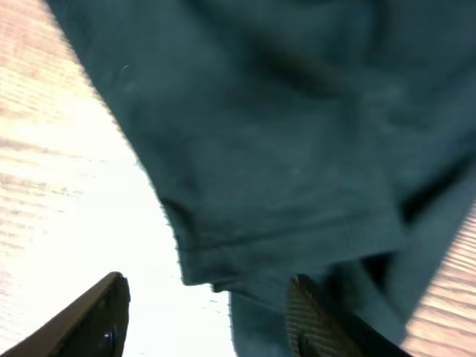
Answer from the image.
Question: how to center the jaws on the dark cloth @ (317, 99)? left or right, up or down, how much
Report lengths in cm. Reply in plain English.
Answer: 5.8cm right and 3.0cm up in the gripper's frame.

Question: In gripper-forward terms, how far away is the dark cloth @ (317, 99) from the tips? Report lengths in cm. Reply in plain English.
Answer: Roughly 10.4cm ahead of the tips.

